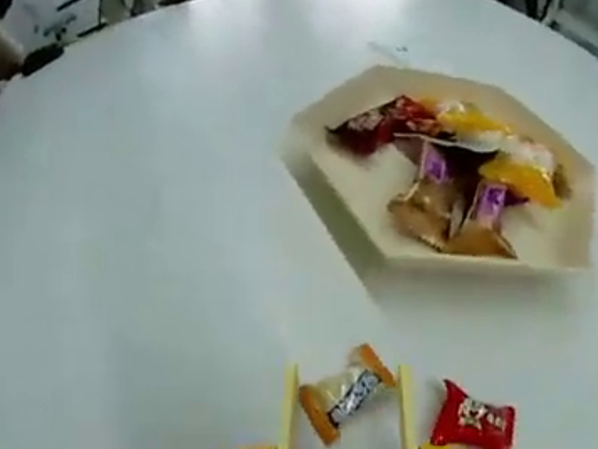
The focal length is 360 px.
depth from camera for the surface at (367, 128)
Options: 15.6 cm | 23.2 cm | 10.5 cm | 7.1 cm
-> 23.2 cm
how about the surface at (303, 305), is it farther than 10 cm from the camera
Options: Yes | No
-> Yes
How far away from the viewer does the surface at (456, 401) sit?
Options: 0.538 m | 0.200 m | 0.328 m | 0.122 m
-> 0.122 m
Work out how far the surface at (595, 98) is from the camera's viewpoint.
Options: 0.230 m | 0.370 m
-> 0.370 m
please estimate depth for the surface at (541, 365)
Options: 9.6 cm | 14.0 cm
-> 14.0 cm
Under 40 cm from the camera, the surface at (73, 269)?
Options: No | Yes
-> Yes
